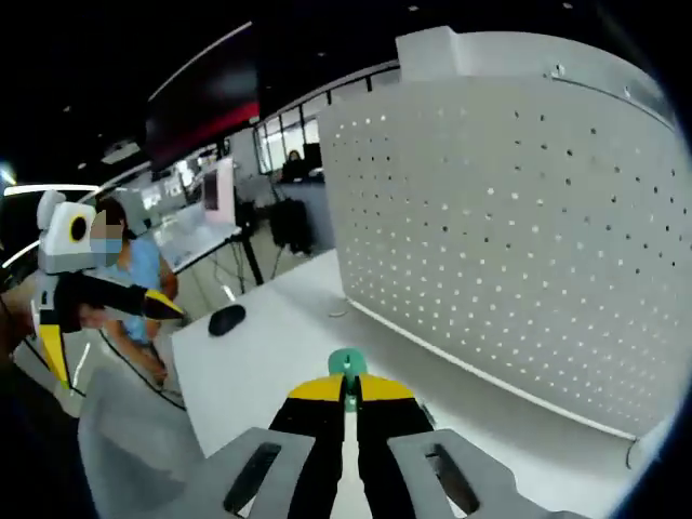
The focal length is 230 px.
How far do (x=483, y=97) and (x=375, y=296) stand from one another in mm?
343

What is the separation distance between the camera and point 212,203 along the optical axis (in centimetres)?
74.3

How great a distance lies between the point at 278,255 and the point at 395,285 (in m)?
2.502

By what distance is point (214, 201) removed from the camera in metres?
0.725

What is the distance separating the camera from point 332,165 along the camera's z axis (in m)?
0.341

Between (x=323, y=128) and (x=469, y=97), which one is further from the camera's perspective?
(x=323, y=128)

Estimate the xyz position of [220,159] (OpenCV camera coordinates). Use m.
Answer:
(-0.468, -0.392, 0.664)

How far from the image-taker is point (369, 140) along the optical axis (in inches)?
10.40

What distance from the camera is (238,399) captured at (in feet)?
0.947

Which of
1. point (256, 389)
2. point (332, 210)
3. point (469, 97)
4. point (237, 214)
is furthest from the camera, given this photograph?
point (237, 214)

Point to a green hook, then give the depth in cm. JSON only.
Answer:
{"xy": [346, 364], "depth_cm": 13.0}

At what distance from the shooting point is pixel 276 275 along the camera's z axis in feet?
7.535

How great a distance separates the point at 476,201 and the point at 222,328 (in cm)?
49.8

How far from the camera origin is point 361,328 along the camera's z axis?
1.345 feet

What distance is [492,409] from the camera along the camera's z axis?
22.4 centimetres

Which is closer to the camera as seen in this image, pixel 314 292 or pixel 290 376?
pixel 290 376

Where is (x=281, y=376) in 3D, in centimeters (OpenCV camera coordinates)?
(-11.0, 17.6, 32.9)

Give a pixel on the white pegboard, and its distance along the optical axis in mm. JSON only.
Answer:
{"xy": [519, 216], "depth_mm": 169}

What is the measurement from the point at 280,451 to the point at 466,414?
0.292 metres
